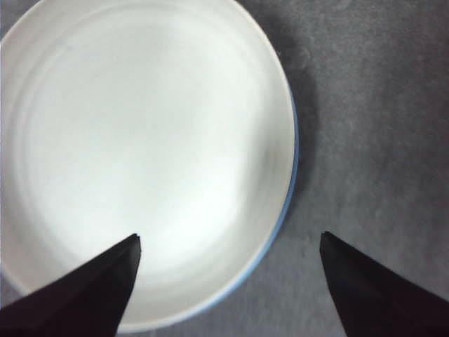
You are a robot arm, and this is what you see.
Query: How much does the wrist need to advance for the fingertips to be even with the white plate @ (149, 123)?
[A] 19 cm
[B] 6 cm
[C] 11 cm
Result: C
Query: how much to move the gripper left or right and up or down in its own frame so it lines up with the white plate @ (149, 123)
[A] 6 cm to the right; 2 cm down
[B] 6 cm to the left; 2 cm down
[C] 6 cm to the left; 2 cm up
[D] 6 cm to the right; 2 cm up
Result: C
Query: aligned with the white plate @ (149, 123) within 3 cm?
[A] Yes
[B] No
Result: B
